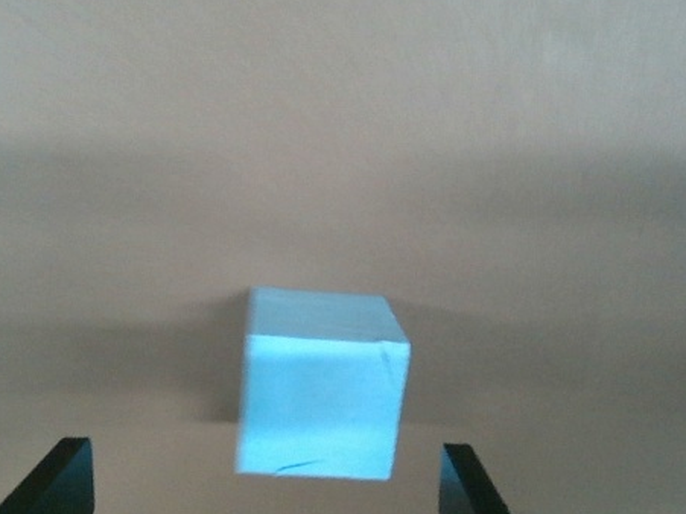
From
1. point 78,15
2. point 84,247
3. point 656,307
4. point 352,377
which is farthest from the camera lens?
point 656,307

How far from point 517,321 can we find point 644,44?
13.1 centimetres

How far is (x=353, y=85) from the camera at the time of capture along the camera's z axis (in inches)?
9.72

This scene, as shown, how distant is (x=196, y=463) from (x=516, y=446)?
159 millimetres

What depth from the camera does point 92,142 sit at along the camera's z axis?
242mm

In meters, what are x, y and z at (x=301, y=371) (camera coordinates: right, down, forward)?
(-0.015, 0.040, 0.206)

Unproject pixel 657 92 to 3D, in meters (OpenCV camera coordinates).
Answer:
(0.135, -0.071, 0.261)

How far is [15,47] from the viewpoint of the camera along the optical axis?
0.229m

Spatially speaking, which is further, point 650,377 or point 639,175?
point 650,377

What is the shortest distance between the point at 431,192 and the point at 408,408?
0.346 ft

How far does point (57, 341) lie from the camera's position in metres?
0.263

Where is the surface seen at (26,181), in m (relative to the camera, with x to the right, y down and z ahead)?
(-0.136, -0.032, 0.243)

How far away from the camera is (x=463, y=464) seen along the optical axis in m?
0.140

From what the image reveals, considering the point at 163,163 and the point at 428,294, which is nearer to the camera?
the point at 163,163

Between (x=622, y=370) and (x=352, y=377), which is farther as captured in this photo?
(x=622, y=370)

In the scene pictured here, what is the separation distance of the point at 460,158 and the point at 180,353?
15.4 cm

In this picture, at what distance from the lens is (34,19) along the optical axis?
227 mm

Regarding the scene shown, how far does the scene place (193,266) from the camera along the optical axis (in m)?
0.260

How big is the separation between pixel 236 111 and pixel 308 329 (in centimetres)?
9.7

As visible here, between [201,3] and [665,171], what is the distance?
8.41 inches

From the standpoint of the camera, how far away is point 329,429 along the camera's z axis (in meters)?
0.212

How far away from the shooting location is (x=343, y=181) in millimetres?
257

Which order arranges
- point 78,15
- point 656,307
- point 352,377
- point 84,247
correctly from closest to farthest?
point 352,377, point 78,15, point 84,247, point 656,307
